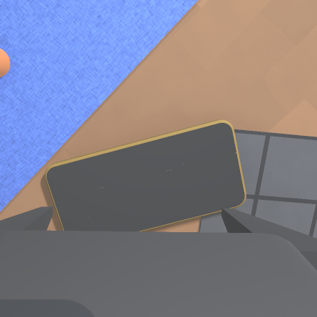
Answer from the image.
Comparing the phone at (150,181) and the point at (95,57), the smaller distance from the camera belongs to the phone at (150,181).
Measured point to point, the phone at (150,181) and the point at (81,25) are 73.7 cm apart.
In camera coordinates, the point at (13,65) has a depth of 76.1 cm.
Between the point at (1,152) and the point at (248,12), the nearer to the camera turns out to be the point at (248,12).
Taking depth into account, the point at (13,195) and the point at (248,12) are 88.2 cm apart.
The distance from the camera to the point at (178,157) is 19.7 cm.
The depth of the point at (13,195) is 84.1 cm.
